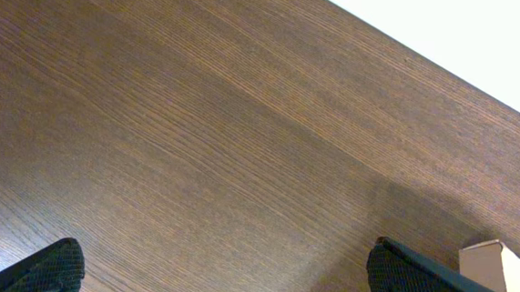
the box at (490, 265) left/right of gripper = right
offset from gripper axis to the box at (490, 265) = right 27.2 cm; down 17.4 cm
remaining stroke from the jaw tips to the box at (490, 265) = 15.1 cm
